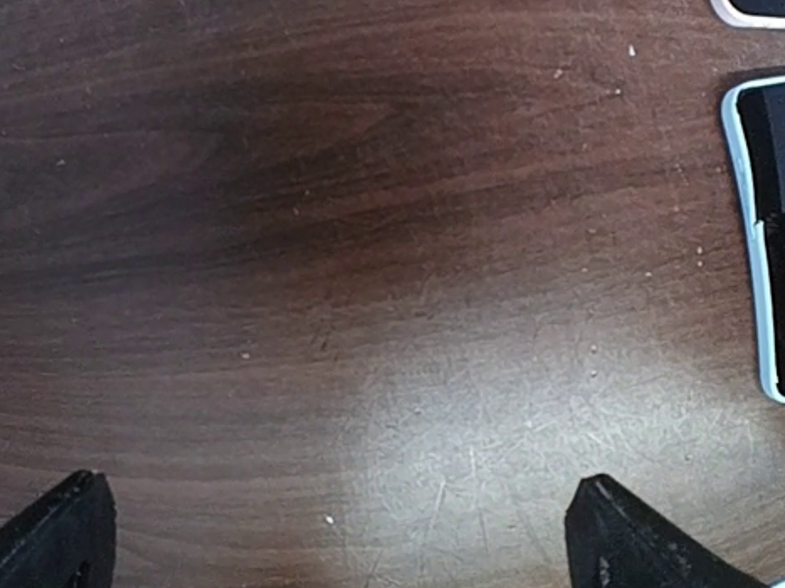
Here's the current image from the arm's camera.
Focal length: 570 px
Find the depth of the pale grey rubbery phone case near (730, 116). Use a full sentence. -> The range from the camera to the pale grey rubbery phone case near (730, 116) is 0.208 m.
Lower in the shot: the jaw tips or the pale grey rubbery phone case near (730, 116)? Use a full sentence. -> The jaw tips are lower in the shot.
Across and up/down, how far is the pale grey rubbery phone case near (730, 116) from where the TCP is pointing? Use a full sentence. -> The alignment correction needed for the pale grey rubbery phone case near (730, 116) in the gripper frame is 0.173 m to the right and 0.044 m up.
